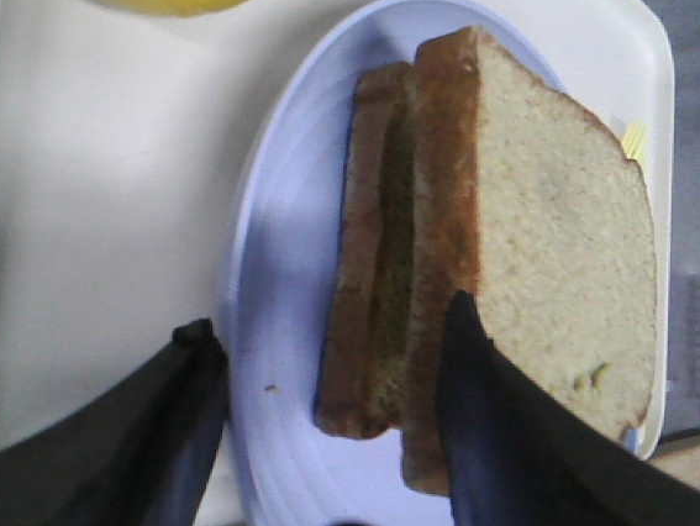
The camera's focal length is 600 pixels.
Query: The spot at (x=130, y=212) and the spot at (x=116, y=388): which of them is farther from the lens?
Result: The spot at (x=130, y=212)
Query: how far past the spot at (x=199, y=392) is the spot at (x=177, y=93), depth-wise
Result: 6.8 cm
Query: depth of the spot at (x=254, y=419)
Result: 16.5 cm
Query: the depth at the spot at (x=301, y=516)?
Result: 17.9 cm
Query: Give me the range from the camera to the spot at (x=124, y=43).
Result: 16.2 cm
